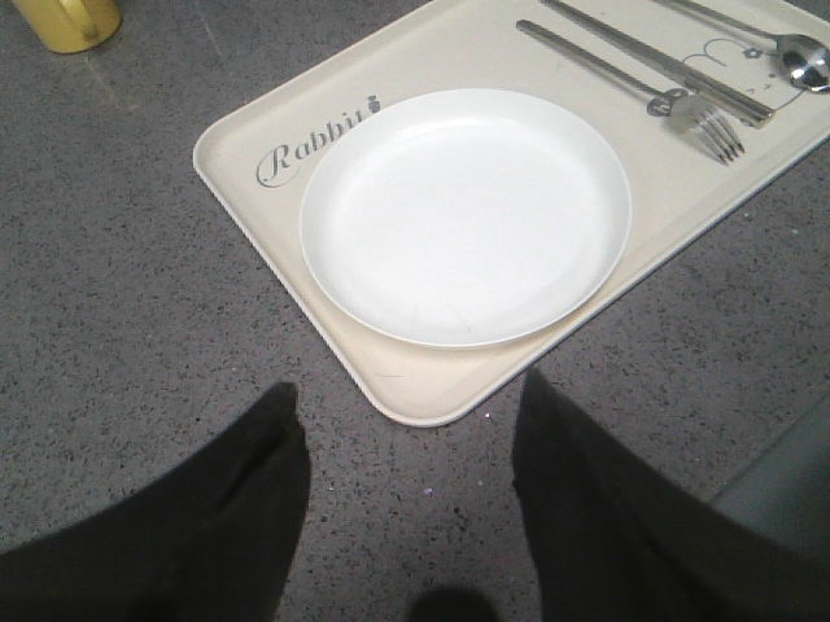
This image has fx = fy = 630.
If the robot turned its wrist camera as little as possible so that the tray at pixel (x=257, y=156) just slipped out of view, would it turn left or right?
Answer:
Right.
Is the pixel column number of the tray at pixel (x=257, y=156) lower than that of the image's centre column?
Answer:
Yes.
